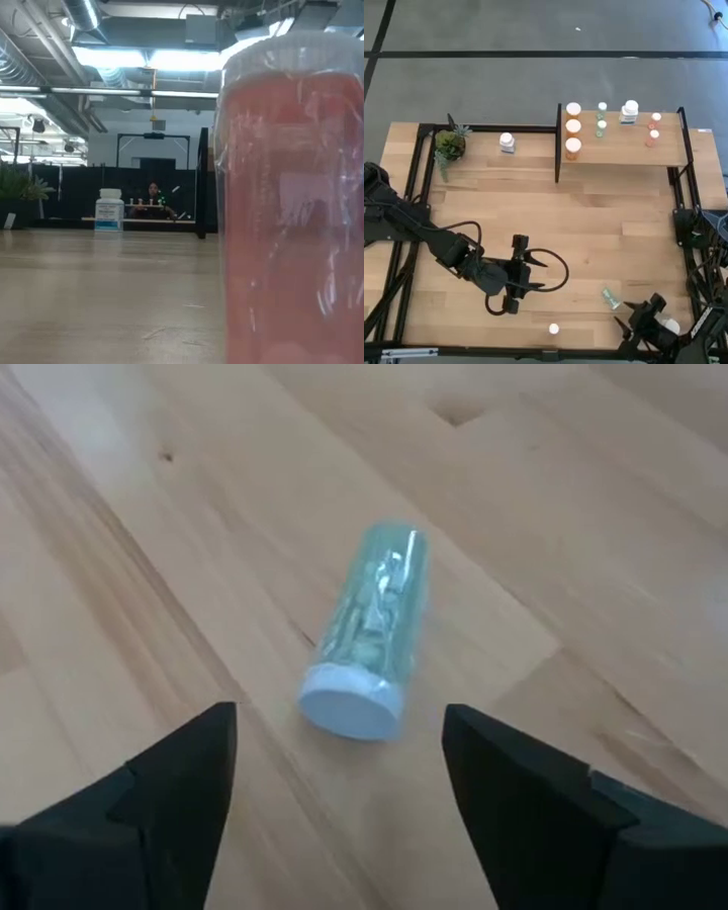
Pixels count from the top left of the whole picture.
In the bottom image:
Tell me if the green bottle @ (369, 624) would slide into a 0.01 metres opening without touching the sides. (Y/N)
N
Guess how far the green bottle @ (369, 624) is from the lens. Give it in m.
Around 0.132 metres
